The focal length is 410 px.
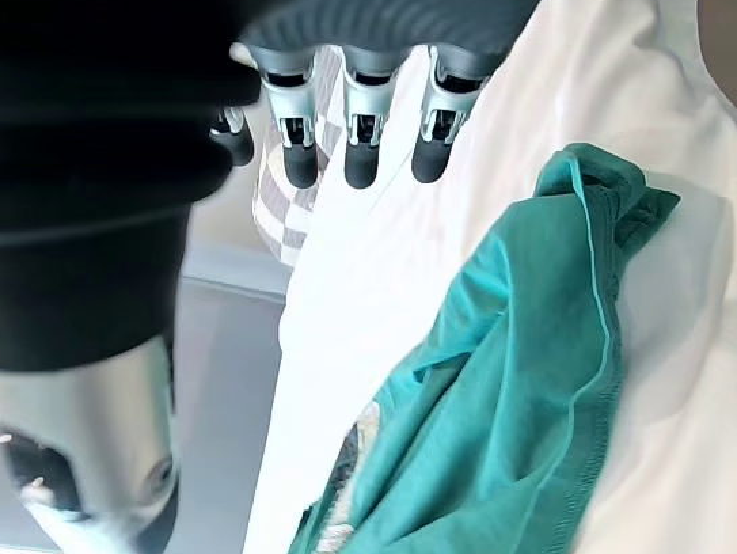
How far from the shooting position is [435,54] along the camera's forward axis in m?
0.11

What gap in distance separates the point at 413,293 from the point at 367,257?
15.6 cm

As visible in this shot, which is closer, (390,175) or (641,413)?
(641,413)

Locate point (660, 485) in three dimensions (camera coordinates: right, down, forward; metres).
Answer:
(0.128, 0.092, 0.190)

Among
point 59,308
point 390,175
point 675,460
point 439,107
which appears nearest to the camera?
point 59,308

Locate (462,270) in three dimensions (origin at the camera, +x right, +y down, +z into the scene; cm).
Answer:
(5.8, -0.4, 26.2)

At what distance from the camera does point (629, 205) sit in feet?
0.69

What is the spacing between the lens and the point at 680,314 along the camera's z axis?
206 mm

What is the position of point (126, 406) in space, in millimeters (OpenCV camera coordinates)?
(-38, 21, 62)

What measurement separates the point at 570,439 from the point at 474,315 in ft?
0.28

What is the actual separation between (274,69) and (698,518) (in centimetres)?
23.6

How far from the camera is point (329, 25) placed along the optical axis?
0.07m

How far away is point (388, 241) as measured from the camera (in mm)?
517

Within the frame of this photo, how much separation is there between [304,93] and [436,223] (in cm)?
28.9

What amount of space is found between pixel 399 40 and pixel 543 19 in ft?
0.97

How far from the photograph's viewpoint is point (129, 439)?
0.07 m

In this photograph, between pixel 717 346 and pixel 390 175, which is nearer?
pixel 717 346

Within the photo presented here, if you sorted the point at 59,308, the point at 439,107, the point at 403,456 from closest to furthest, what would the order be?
1. the point at 59,308
2. the point at 439,107
3. the point at 403,456

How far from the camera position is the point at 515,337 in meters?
0.22

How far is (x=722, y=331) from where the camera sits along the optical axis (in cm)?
19.4

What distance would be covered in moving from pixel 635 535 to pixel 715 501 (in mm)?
35

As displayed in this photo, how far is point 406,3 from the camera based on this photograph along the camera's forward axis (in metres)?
0.07

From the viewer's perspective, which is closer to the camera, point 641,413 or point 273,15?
point 273,15
